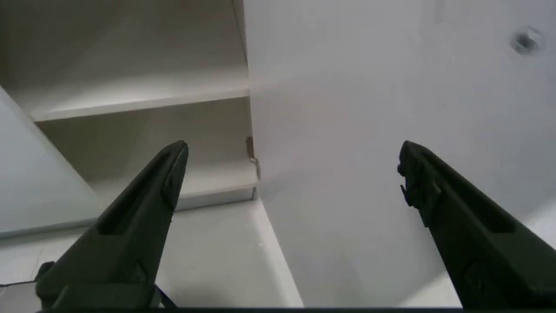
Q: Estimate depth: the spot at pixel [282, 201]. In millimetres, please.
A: 521
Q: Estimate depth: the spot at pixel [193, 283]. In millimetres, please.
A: 657
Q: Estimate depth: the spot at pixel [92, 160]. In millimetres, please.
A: 727
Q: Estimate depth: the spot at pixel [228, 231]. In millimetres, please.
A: 731
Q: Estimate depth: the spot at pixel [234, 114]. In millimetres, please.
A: 808
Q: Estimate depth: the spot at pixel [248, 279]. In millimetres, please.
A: 660
